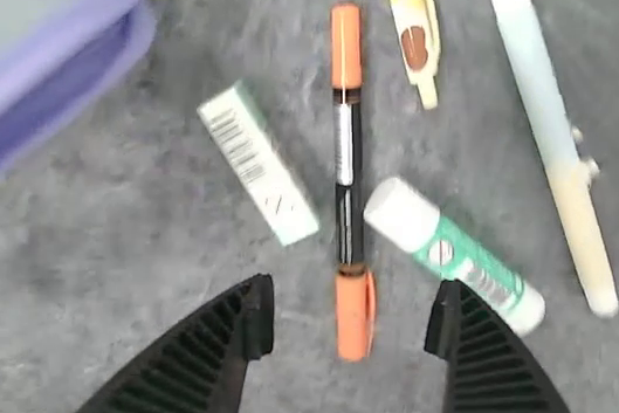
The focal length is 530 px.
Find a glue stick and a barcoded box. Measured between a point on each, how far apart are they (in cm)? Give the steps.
Glue stick: pixel (452, 253), depth ≈ 20.8 cm
Barcoded box: pixel (258, 165), depth ≈ 19.6 cm
Gap across the image ≈ 8.2 cm
Depth gap = 20.8 − 19.6 = 1.2 cm
Total distance = √(gap across the image² + depth gap²) = √(8.2² + 1.2²) = 8.3 cm
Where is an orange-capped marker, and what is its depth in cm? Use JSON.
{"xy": [342, 159], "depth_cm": 20.8}
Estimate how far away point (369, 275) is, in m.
0.22
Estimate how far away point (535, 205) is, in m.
0.22
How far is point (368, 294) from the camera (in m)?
0.23
